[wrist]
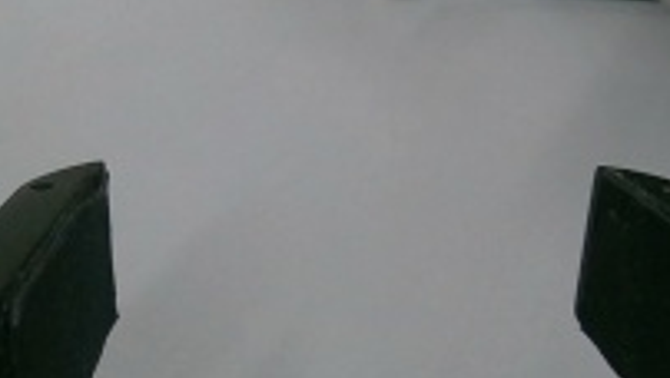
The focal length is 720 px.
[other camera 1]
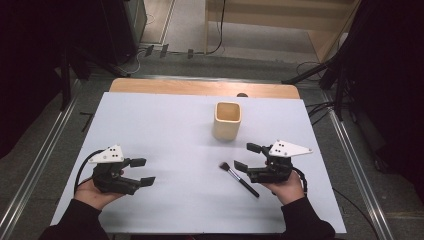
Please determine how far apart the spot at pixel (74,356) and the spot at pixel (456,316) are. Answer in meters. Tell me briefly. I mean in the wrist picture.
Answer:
Approximately 0.15 metres.
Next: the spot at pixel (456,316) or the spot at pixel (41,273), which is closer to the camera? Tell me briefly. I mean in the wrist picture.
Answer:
Pretty sure it's the spot at pixel (41,273).
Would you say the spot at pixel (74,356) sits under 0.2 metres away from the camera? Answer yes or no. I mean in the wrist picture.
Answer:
yes
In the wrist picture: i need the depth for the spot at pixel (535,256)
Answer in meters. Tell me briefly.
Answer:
Depth: 0.24 metres.
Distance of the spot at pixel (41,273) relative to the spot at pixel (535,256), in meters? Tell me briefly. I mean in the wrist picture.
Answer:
Roughly 0.19 metres in a straight line.
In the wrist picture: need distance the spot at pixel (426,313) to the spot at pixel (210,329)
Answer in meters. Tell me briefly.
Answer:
Around 0.06 metres.
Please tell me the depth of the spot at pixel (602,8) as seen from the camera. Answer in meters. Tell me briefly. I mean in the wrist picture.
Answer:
Approximately 0.35 metres.
